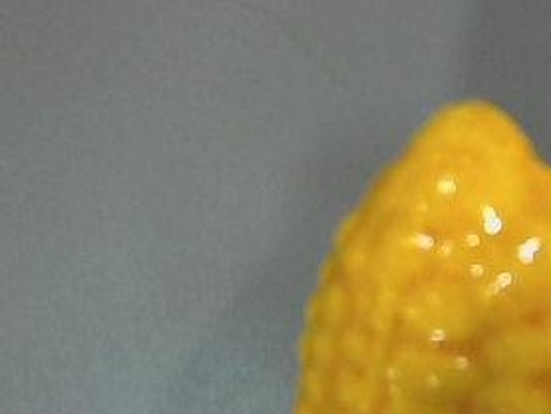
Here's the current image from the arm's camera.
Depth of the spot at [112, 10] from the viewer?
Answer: It's about 0.199 meters away.
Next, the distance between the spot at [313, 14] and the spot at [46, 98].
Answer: They're about 0.063 meters apart.
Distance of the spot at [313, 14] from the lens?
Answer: Roughly 0.190 meters from the viewpoint.
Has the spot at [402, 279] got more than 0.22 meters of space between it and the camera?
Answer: No.
